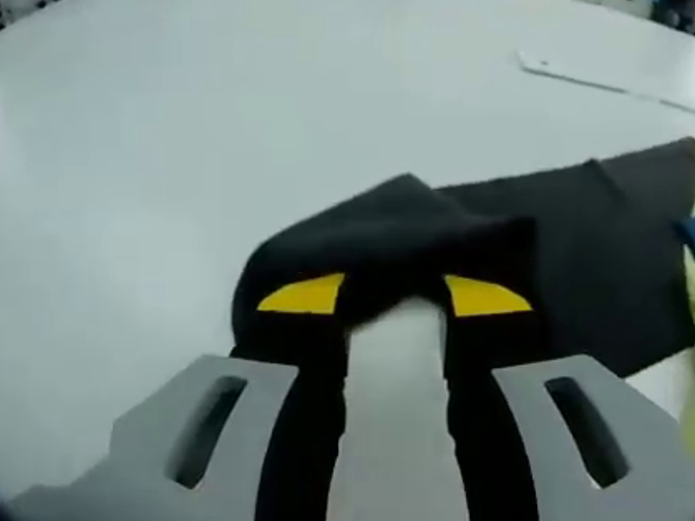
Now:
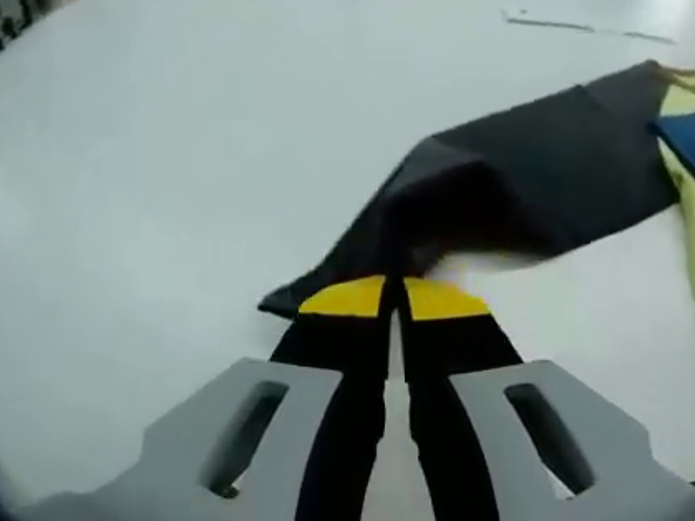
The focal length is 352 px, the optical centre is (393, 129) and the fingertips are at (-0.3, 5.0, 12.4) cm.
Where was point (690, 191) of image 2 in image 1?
out of view
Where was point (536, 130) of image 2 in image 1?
[535, 214]
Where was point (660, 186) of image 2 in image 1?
[678, 319]
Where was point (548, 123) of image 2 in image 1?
[550, 207]
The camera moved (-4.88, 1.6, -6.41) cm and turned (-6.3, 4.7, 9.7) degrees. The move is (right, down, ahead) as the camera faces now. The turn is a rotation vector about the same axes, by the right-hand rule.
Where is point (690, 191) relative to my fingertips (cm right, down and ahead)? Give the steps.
In image 1: out of view, so can't triangulate
Depth by eye ≈ 18.1 cm
Right of the camera ≈ 21.3 cm
Down from the camera ≈ 4.5 cm
From the fingertips = (right, down, depth) - fingertips = (21.3, 4.5, 18.1) - (-0.3, 5.0, 12.4) = (21.6, -0.5, 5.7) cm
Between the fingers? no
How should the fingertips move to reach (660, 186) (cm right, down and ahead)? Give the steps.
In image 1: (678, 319)
Lens distortion: too large to triangulate
Depth by eye ≈ 19.7 cm
Right of the camera ≈ 19.3 cm
Down from the camera ≈ 4.1 cm
From the fingertips = (right, down, depth) - fingertips = (19.3, 4.1, 19.7) - (-0.3, 5.0, 12.4) = (19.6, -0.9, 7.3) cm
Between the fingers? no
